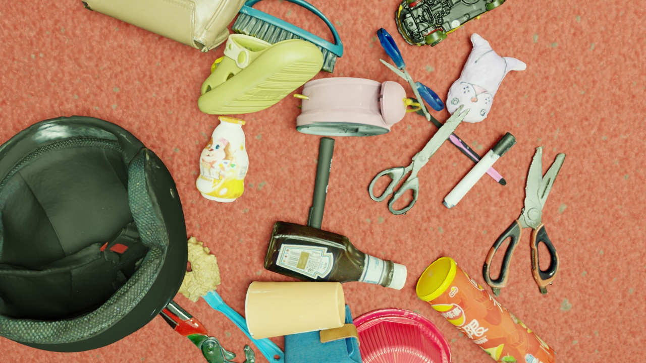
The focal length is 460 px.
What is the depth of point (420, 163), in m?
0.617
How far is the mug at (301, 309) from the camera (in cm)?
62.9
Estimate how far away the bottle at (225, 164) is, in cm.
60.8
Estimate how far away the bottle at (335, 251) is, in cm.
64.5
